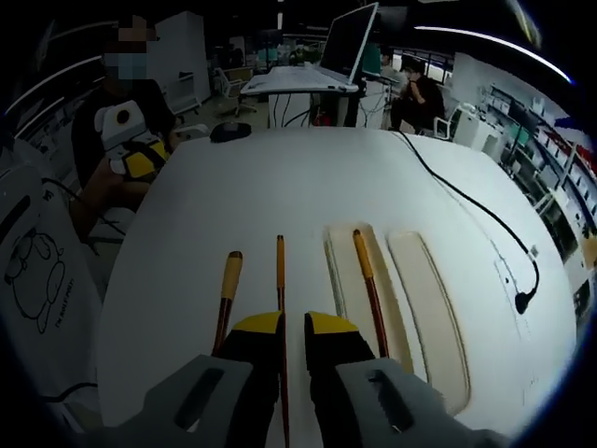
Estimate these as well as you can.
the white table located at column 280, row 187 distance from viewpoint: 28.7 centimeters
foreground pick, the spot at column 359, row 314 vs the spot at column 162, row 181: The spot at column 359, row 314
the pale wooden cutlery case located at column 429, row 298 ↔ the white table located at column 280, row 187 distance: 24.8 centimeters
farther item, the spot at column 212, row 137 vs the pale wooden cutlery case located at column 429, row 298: The spot at column 212, row 137
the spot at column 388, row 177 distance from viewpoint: 31.4 centimeters
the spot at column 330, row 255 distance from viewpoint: 20.9 centimeters
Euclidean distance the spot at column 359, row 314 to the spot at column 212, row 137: 44.8 centimeters
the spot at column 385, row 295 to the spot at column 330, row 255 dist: 7.4 centimeters
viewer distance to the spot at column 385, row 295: 17.1 centimeters
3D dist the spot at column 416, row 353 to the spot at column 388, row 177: 27.9 centimeters
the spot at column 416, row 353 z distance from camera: 13.1 centimeters
